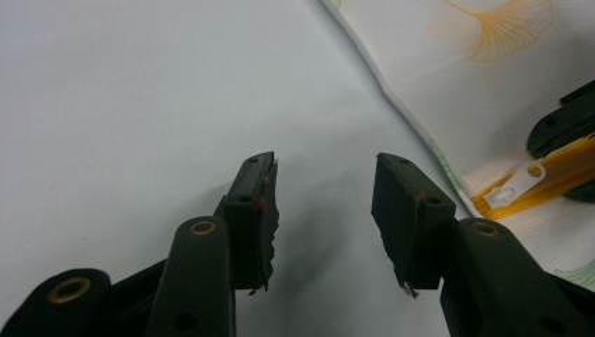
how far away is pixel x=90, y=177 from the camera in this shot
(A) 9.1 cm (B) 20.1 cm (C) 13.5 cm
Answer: (C) 13.5 cm
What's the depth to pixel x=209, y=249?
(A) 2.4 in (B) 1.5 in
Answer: (A) 2.4 in
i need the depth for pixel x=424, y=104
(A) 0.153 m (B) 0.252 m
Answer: (A) 0.153 m
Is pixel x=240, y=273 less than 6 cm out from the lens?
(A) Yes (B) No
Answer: (B) No
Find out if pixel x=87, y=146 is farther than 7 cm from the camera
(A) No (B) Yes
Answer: (B) Yes
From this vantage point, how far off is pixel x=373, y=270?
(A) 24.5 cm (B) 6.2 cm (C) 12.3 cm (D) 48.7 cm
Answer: (C) 12.3 cm
